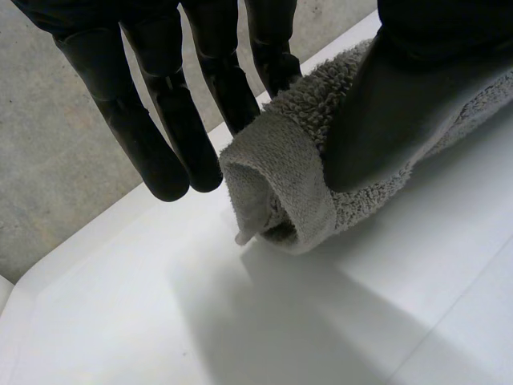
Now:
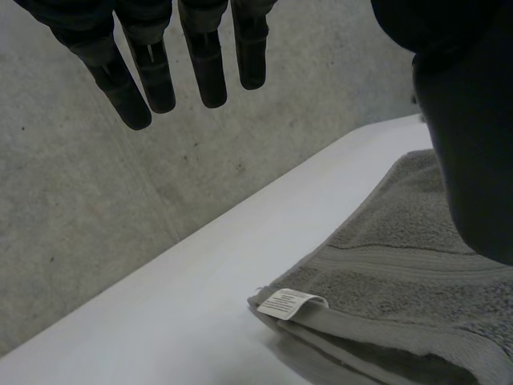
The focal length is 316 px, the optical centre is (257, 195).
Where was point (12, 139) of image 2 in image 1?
out of view
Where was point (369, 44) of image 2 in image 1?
out of view
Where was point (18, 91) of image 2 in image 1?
out of view
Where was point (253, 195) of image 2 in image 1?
[331, 42]
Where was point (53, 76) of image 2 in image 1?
out of view
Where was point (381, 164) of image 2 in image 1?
out of view
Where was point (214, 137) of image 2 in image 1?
out of view
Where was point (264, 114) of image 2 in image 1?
out of view
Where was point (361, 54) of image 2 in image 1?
out of view
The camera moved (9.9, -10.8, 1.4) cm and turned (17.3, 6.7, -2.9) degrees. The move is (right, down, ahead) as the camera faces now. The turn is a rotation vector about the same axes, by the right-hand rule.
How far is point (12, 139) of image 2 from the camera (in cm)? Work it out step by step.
In image 1: out of view, so can't triangulate
Depth by eye ≈ 51.9 cm
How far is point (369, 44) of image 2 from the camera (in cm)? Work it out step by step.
In image 1: out of view, so can't triangulate
Depth by eye ≈ 102.8 cm
